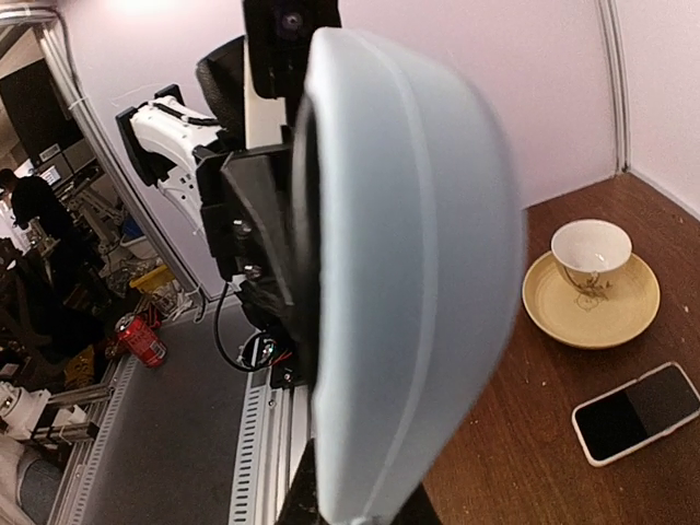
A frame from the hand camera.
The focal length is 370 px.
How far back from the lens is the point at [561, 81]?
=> About 23.4in from the camera.
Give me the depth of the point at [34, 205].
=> It's 88.9in away.
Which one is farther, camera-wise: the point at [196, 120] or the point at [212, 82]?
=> The more distant is the point at [196, 120].
